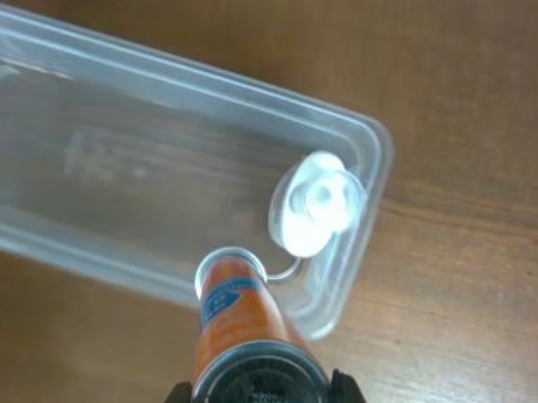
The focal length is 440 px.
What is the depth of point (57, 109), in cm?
35.3
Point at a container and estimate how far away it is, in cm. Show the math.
Pixel: (72, 147)
Edge pixels: (60, 265), (125, 40)
Size in pixels = √((125 - 60)² + (265 - 40)²) = 234 px
Actual size ≈ 18.8 cm
Distance from the camera = focal length × actual size / size in pixels = 440 × 18.8 / 234 = 35.4 cm
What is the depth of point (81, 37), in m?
0.348
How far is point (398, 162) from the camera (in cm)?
34.6
